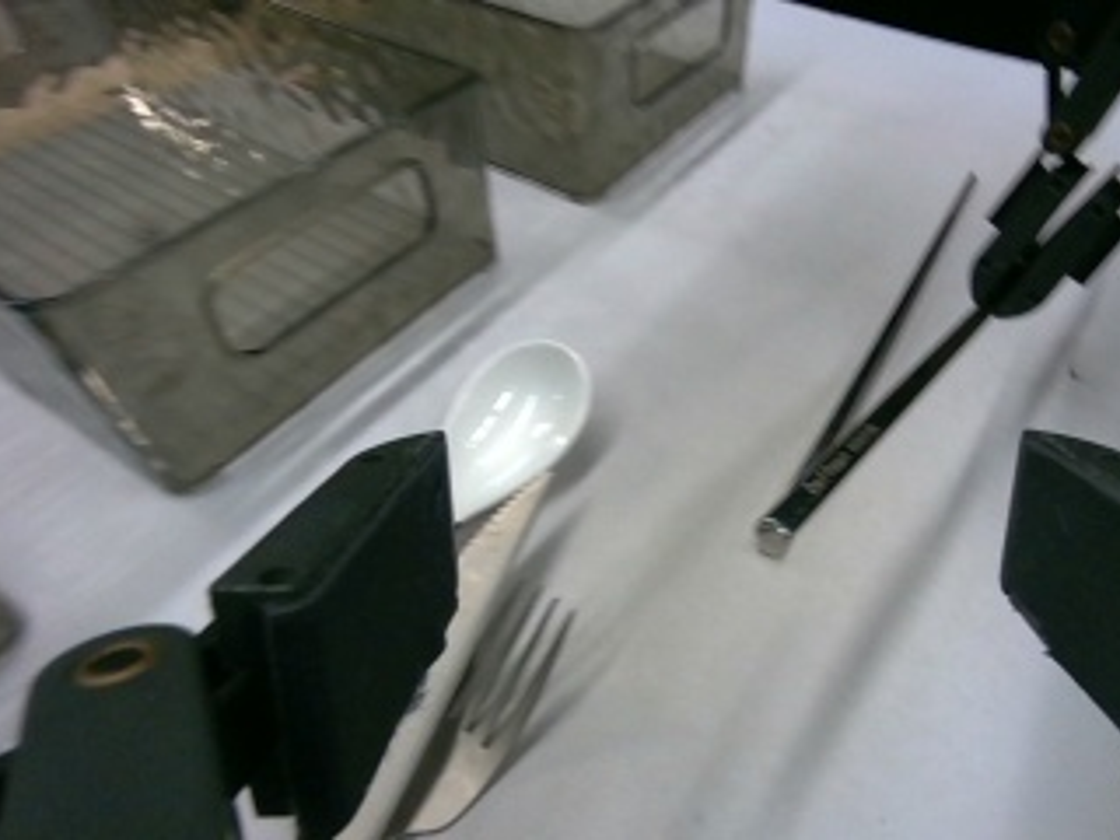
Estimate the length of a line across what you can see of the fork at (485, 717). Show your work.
True size: about 1.8 cm
Endpoints: (454, 704), (518, 732)
Size in pixels = sqrt((518 - 454)^2 + (732 - 704)^2) = 70 px
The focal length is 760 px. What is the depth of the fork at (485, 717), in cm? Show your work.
Distance from the camera = focal length * true size / size in pixels = 760 * 1.8 / 70 = 19.5 cm
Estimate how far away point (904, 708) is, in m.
0.20
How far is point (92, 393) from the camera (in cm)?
19.7
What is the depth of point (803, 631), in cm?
21.0
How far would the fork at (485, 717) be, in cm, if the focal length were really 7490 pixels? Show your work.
Distance from the camera = focal length * true size / size in pixels = 7490 * 1.8 / 70 = 192.6 cm
